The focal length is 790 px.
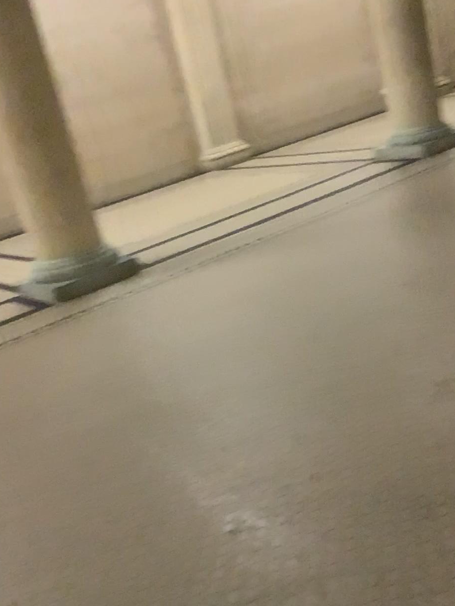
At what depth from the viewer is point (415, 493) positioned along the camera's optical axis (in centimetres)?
246

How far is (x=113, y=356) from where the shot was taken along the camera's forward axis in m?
4.42

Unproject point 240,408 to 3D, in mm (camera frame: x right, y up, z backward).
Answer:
(55, -446, -3380)

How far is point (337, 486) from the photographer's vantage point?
261 centimetres

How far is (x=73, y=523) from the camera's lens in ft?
9.13

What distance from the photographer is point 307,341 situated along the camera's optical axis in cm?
391

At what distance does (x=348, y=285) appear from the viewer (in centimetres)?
454

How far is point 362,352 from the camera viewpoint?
361 cm

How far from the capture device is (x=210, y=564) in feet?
7.78

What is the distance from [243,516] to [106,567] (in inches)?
18.0

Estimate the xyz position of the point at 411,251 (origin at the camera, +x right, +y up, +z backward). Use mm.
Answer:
(1127, 313, -4823)

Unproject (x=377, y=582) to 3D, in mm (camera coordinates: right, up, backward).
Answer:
(401, -744, -2122)

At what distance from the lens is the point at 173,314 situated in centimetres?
485
